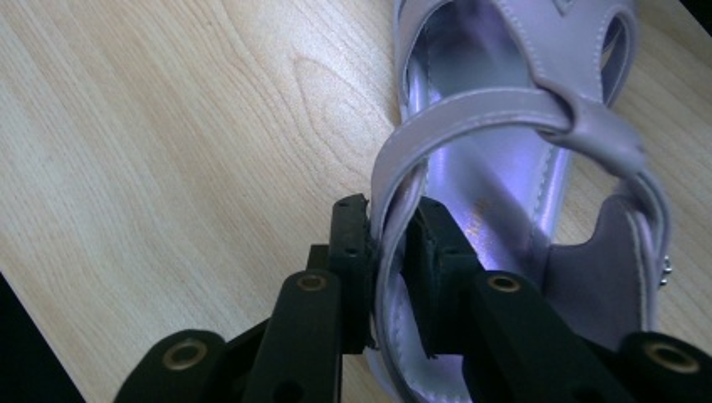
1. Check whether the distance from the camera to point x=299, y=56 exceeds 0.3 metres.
No
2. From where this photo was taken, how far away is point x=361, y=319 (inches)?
Close to 2.9 inches.
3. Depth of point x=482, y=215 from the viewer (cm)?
It's 10.9 centimetres away.
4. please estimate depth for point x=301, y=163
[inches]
5.2 inches from the camera.
